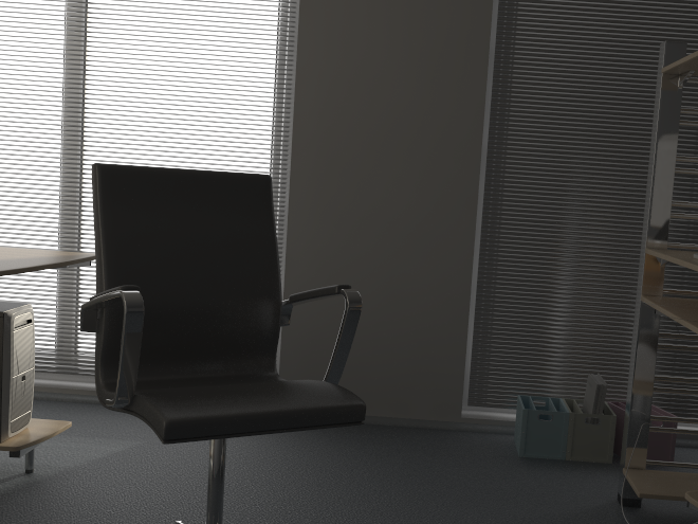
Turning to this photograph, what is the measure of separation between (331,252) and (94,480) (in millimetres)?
1374

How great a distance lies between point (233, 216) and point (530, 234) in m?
1.79

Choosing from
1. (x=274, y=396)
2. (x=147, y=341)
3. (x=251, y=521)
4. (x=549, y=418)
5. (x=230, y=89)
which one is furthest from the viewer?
(x=230, y=89)

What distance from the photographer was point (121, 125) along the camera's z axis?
4.11m

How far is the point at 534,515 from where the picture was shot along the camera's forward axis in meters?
3.02

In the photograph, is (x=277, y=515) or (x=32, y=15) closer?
(x=277, y=515)

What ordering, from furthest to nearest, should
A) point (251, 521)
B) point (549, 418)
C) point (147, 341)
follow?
1. point (549, 418)
2. point (251, 521)
3. point (147, 341)

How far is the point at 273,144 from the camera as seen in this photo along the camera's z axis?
13.3 ft

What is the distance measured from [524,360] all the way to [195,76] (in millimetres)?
1870

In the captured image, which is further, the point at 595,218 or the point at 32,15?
the point at 32,15

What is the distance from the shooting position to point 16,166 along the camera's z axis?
4.30 m

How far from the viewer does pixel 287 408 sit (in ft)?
6.91

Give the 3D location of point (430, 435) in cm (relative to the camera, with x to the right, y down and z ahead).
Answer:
(34, 73, 391)

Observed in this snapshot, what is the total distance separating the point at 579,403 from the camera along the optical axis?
13.3 ft

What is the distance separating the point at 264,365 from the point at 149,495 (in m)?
0.74

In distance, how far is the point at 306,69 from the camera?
13.0 ft

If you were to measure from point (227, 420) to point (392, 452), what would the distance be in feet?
5.63

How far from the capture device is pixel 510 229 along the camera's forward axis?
400 centimetres

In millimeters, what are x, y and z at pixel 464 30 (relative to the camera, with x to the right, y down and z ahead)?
(482, -961, 3885)

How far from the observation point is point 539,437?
12.0 ft

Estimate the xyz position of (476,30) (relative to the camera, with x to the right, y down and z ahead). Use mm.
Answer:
(529, -961, 3879)

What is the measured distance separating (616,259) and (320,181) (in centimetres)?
131

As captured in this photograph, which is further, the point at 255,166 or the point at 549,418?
the point at 255,166
